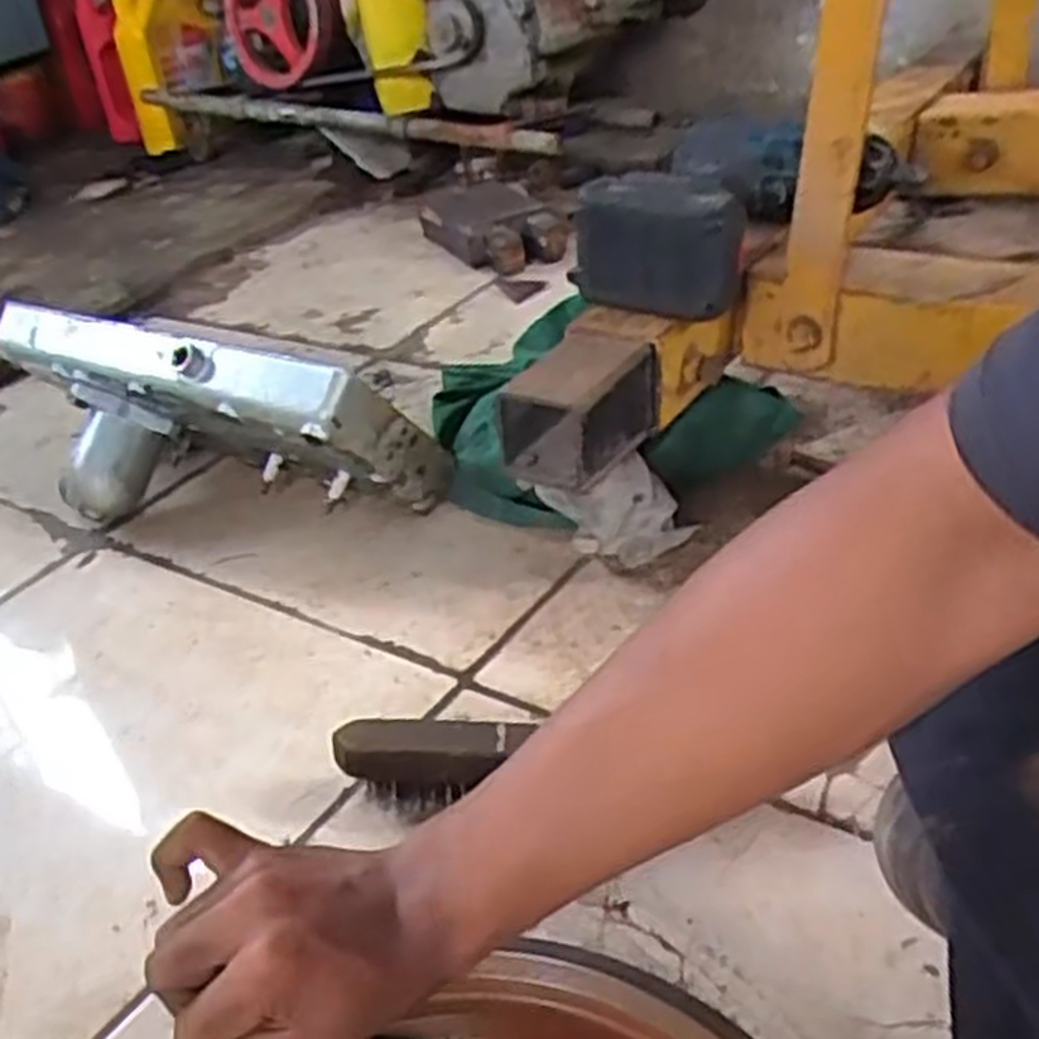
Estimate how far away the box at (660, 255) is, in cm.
69.5
